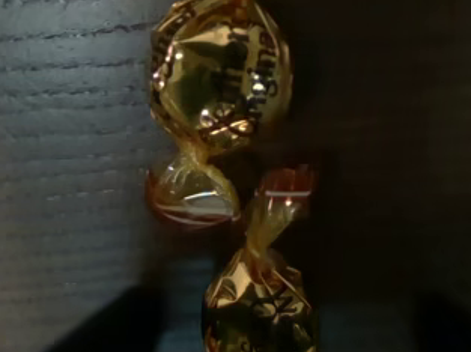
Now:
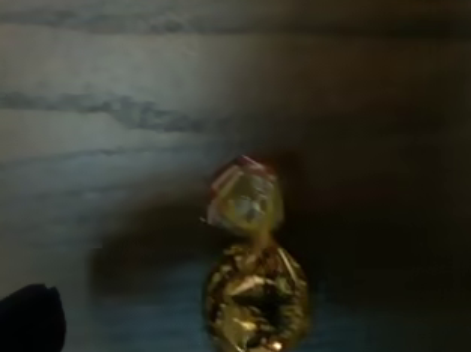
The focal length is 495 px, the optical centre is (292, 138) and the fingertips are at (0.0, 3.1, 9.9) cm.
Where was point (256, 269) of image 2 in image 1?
[220, 16]
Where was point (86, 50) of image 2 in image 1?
out of view
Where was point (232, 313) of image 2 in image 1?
[184, 71]
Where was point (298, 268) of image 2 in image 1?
[276, 28]
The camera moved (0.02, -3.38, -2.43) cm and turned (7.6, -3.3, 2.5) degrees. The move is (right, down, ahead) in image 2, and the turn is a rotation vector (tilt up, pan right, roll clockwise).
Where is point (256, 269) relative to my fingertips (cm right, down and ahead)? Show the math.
Same point in image 1: (220, 16)
Lens distortion: small
Corrected for the turn = (220, 16) rotated by (-7.6, 3.3, -2.5) degrees = (247, 87)
Shift in y = 87 - 269 = -182 px
Pixels from centre = 87 - 138 = -51 px
Depth = (focal length * move down - pixels from centre * move ahead) / shift = (495 * (-3.38) - (-51) * (-2.43)) / (-182) = (-1673.1 - 123.93) / (-182) = -1797.03 / (-182) = 9.9 cm
Right of the camera = (x - centre x) * depth / focal length = (256 - 292) * 9.9 / 495 = -0.7 cm
Down from the camera = (y - centre y) * depth / focal length = (269 - 138) * 9.9 / 495 = 2.6 cm
From the fingertips = (right, down, depth) - fingertips = (-0.7, 2.6, 9.9) - (0.0, 3.1, 9.9) = (-0.7, -0.5, 0.0) cm
Would closing now pinch that exact spot? yes
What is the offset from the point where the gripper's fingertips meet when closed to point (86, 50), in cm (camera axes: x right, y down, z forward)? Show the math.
Same point in image 1: out of view, so can't triangulate
Estimated depth ~ 10.1 cm
Right of the camera = (x - centre x) * depth / focal length = (86 - 292) * 10.1 / 495 = -4.2 cm
Down from the camera = (y - centre y) * depth / focal length = (50 - 138) * 10.1 / 495 = -1.8 cm
From the fingertips = (right, down, depth) - fingertips = (-4.2, -1.8, 10.1) - (0.0, 3.1, 9.9) = (-4.2, -4.9, 0.2) cm
Would closing now pinch that exact spot? no
